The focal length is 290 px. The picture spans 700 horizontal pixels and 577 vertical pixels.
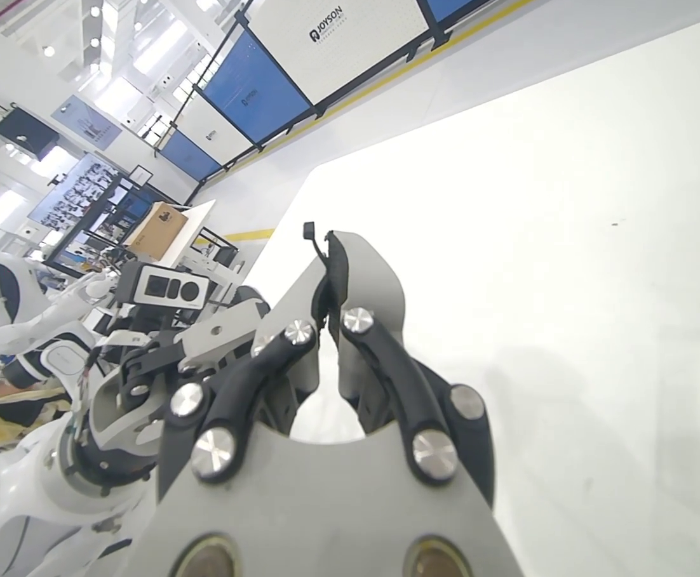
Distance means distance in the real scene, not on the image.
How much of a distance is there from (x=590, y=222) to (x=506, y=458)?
195 millimetres

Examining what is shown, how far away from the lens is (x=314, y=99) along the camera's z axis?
272.5 cm

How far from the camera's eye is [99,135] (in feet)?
12.247

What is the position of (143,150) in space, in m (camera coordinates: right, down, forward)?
(-3.202, -2.164, 4.122)

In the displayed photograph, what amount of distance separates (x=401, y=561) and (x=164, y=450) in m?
0.053

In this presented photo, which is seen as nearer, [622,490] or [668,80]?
[622,490]

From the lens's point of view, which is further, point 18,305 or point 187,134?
point 187,134

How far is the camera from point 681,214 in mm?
194

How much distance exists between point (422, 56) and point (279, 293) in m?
2.489

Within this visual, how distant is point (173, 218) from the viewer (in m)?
1.540

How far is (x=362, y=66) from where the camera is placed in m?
2.269

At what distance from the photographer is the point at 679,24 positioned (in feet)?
2.962

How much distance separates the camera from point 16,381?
1.160 metres

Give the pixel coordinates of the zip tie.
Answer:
[309, 230]

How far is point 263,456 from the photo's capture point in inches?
2.60

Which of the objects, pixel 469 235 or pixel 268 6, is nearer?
pixel 469 235

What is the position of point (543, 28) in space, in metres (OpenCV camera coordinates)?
(1.024, -1.379, 1.322)

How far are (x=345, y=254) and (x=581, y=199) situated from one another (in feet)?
0.832
